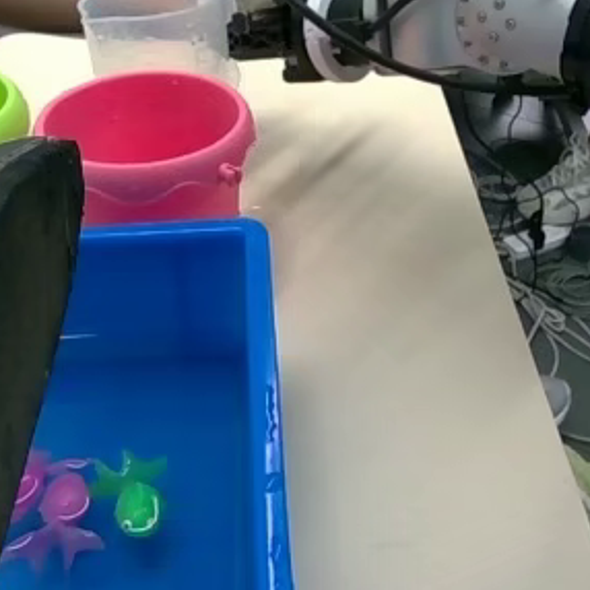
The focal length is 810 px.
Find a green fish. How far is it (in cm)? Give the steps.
Position in the image: (137, 496)
Endpoints: (91, 492), (161, 497)
Span in pixels = sqrt((161 - 91)**2 + (497 - 492)**2) = 70 px
Real span ~ 2.6 cm
Distance from the camera = focal length * real span / span in pixels = 810 * 2.6 / 70 = 30.1 cm
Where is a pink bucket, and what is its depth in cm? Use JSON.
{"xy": [164, 139], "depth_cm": 42.2}
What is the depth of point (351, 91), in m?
0.58
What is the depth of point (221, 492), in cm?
29.4
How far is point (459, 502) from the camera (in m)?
0.31
